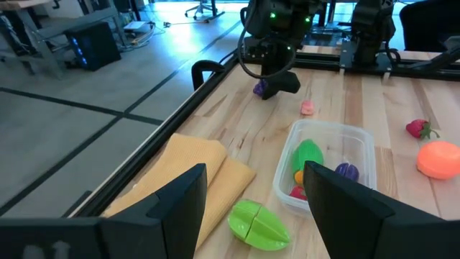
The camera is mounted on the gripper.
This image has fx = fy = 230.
If someone wants the gripper to touch the red strawberry @ 417,128, which way, right or left, should they move it in the camera's view? Right.
In a swap of the green toy vegetable @ 256,225 and the red strawberry @ 417,128, is the red strawberry @ 417,128's trip across the image toward the left or right? Left.
If the red strawberry @ 417,128 and the green toy vegetable @ 256,225 swapped places, would the red strawberry @ 417,128 end up closer to the camera than it is now? Yes.
Suppose scene points in front of the lens get negative z values. Which object's z is the maximum of the two, the green toy vegetable @ 256,225 or the red strawberry @ 417,128? The green toy vegetable.
